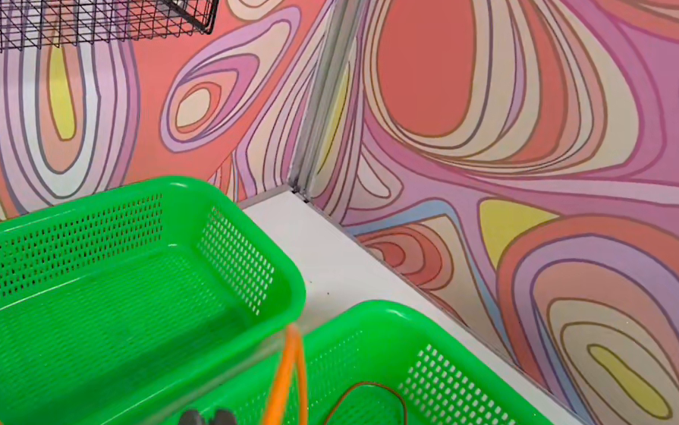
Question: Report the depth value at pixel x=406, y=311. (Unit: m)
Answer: 0.627 m

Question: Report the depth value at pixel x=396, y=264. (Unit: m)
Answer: 0.918 m

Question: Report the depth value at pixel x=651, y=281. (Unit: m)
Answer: 0.699 m

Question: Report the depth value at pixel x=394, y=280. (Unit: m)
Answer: 0.822 m

